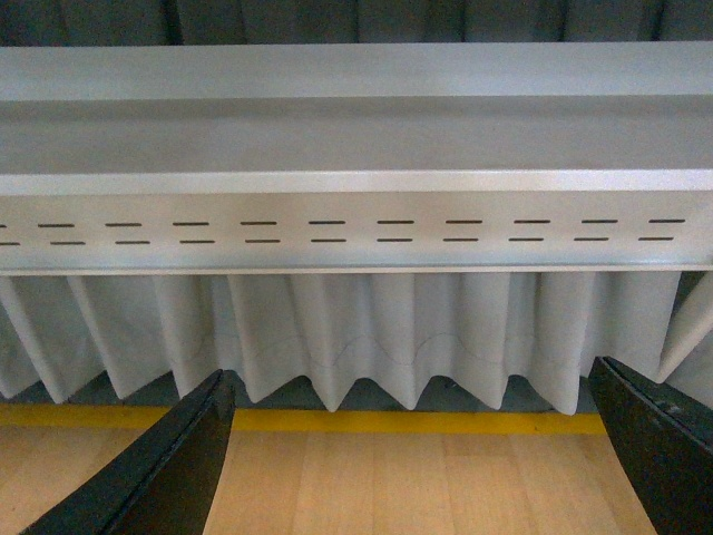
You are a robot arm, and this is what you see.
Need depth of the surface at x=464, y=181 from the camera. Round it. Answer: About 46 centimeters
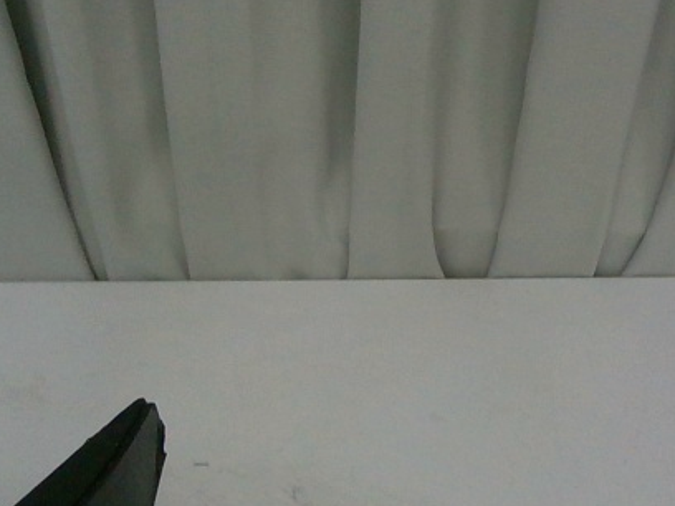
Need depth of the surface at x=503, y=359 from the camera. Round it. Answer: About 51 centimeters
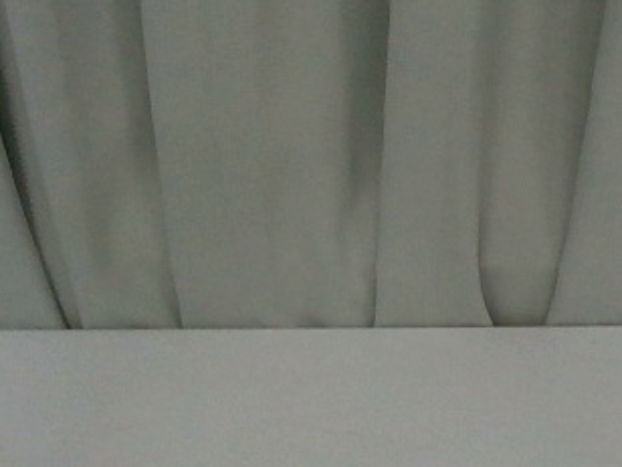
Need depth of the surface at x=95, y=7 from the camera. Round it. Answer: About 50 centimeters
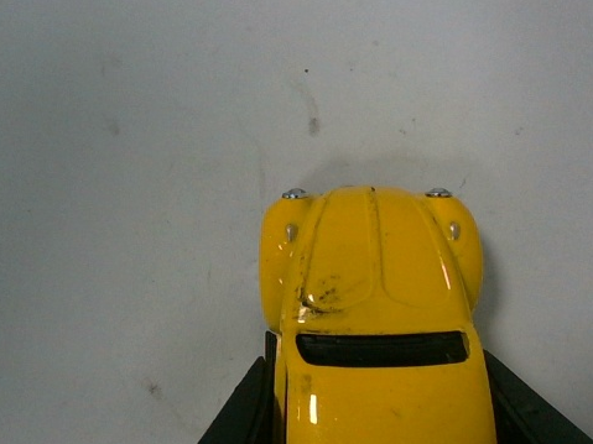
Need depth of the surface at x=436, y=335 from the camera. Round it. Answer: About 8 centimeters
